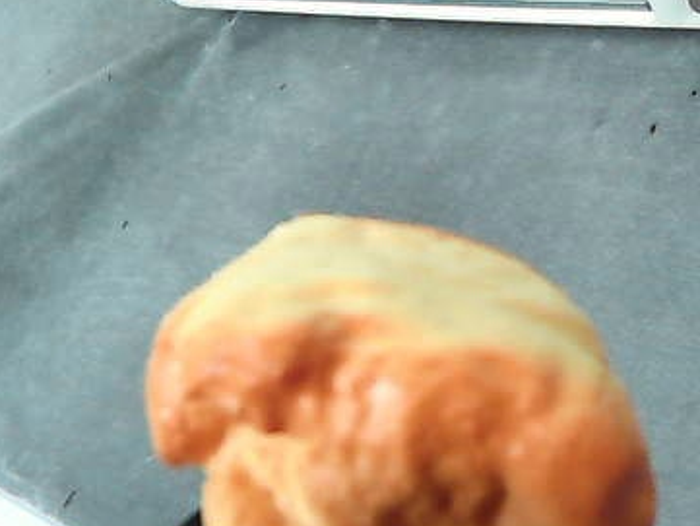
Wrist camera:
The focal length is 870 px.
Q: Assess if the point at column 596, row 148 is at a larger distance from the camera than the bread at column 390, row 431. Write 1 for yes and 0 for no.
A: 1
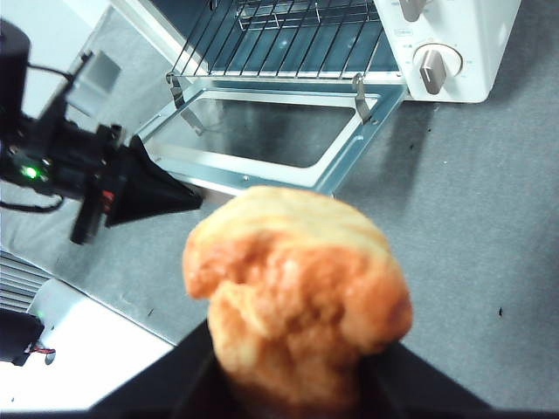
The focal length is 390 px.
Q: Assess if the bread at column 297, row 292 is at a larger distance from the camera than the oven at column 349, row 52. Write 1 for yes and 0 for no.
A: 0
